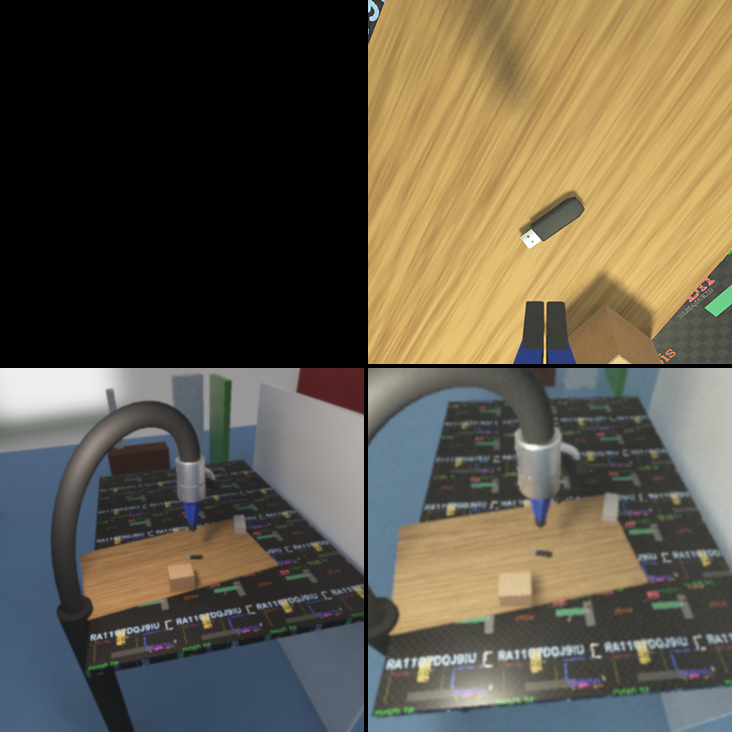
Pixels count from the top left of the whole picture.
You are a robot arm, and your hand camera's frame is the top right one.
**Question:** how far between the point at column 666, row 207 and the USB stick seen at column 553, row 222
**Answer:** 86 mm

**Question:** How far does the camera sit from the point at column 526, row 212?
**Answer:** 220 mm

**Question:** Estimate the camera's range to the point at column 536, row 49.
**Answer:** 189 mm

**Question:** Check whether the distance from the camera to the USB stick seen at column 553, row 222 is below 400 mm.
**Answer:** yep

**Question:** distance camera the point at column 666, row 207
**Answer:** 219 mm

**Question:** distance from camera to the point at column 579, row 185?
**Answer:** 214 mm

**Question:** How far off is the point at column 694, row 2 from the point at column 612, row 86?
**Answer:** 68 mm

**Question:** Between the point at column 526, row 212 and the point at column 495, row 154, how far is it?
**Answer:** 50 mm

